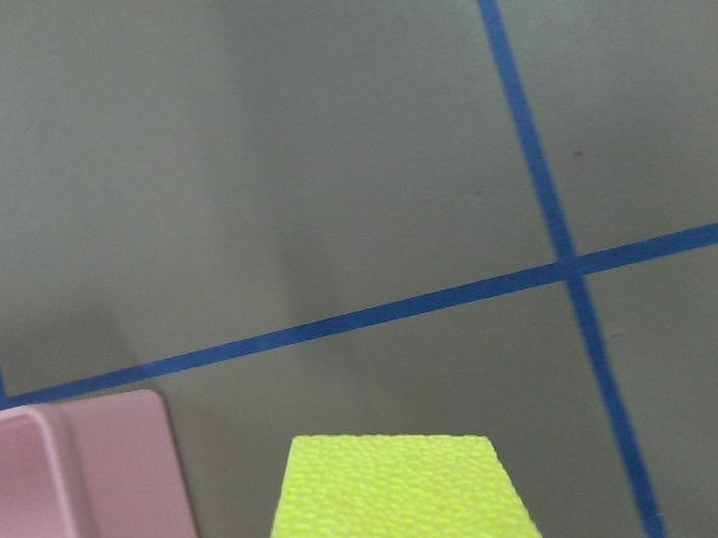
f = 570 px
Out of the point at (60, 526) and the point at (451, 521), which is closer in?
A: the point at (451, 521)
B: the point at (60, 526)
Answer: A: the point at (451, 521)
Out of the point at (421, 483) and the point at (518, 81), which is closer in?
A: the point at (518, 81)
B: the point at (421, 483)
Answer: B: the point at (421, 483)
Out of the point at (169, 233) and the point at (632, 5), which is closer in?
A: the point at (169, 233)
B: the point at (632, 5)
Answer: B: the point at (632, 5)
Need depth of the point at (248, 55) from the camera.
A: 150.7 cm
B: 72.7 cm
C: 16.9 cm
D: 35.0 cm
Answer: D: 35.0 cm
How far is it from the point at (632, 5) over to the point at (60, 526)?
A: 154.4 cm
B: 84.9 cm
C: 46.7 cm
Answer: C: 46.7 cm
